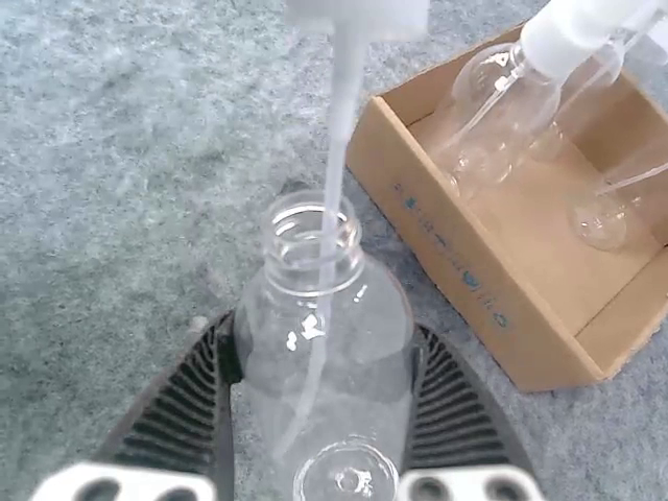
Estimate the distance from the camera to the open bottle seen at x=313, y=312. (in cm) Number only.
11.5
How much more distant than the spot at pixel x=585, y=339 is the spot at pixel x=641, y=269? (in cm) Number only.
3.9
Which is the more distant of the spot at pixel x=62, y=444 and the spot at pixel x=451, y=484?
spot at pixel x=62, y=444
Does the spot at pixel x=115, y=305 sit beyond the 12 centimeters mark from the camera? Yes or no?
Yes.
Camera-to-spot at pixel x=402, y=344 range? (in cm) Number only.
12.0
